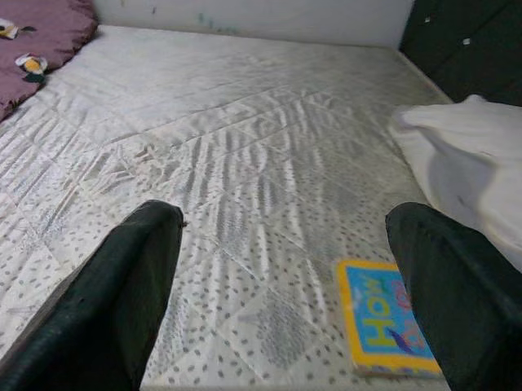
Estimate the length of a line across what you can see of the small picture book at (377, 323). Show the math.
Physical span ~ 17.5 cm
Opposite edges: (350, 259), (399, 375)
Span in the image = sqrt((399 - 350)**2 + (375 - 259)**2) = 126 px
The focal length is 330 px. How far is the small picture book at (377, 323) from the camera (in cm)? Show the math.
Distance = focal length * physical span / span in the image = 330 * 17.5 / 126 = 45.8 cm
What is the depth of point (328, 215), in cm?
62.6
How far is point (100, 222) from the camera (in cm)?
56.3
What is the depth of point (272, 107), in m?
0.939
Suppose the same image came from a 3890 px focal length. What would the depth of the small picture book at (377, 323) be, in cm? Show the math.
Distance = focal length * physical span / span in the image = 3890 * 17.5 / 126 = 540.3 cm
